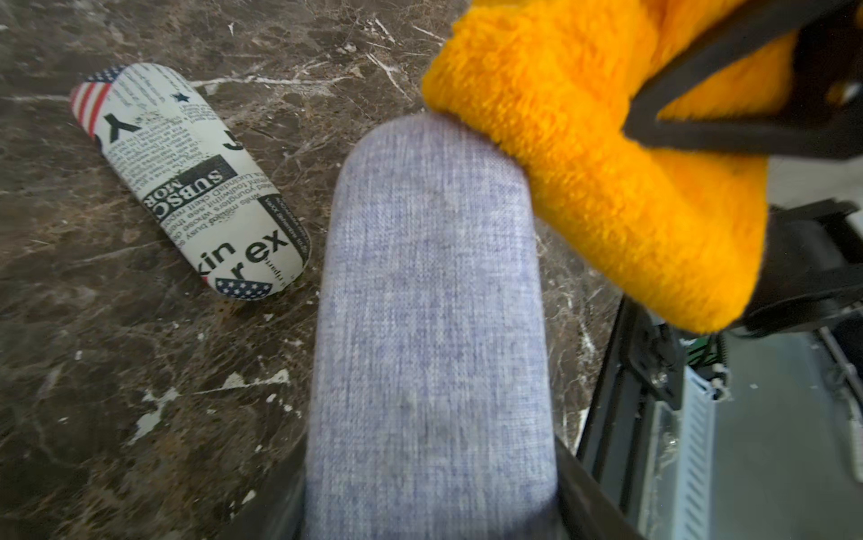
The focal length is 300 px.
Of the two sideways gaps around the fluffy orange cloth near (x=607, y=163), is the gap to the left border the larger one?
yes

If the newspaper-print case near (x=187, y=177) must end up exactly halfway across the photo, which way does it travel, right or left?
right

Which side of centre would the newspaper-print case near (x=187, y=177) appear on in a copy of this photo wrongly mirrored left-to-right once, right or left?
right

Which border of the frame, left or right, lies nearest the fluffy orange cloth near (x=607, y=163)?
right

